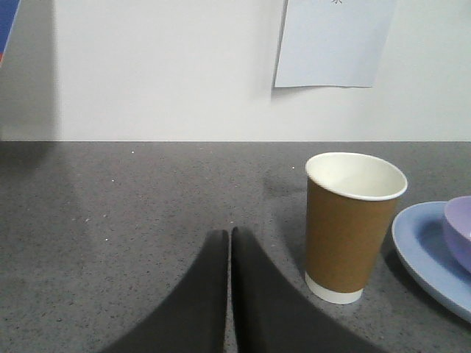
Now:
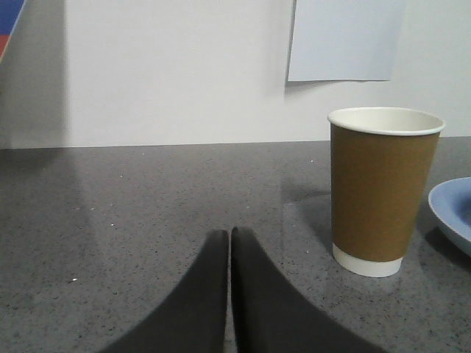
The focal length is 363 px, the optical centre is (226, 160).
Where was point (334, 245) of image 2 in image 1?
[306, 273]
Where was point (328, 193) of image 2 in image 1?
[306, 207]
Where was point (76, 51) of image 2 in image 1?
[65, 49]
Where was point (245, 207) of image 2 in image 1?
[229, 223]
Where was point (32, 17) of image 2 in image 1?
[20, 12]
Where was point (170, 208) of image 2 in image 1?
[160, 222]
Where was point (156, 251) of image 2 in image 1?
[148, 273]
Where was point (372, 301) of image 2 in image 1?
hidden
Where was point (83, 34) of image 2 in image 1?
[73, 32]
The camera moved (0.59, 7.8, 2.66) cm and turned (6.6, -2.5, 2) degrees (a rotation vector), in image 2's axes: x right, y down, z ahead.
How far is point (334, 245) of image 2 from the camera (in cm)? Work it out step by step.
Match in image 1: (306, 273)
Lens distortion: small
With the camera's turn undone = (306, 273) rotated by (-6.6, 2.5, -2) degrees = (332, 319)
Shift in y = 319 − 245 = 74 px
Pixels from centre = 319 − 160 = 159 px
Depth = (focal length × move down − pixels from centre × move ahead) ÷ shift = (363 × 7.8 − 159 × 2.66) ÷ 74 = (2831.4 − 422.94) ÷ 74 = 2408.46 ÷ 74 = 32.5 cm
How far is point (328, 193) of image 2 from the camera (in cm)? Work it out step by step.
Match in image 1: (306, 207)
Lens distortion: small
With the camera's turn undone = (306, 207) rotated by (-6.6, 2.5, -2) degrees = (327, 248)
Shift in y = 248 − 193 = 55 px
Pixels from centre = 248 − 160 = 88 px
Depth = (focal length × move down − pixels from centre × move ahead) ÷ shift = (363 × 7.8 − 88 × 2.66) ÷ 55 = (2831.4 − 234.08) ÷ 55 = 2597.32 ÷ 55 = 47.2 cm
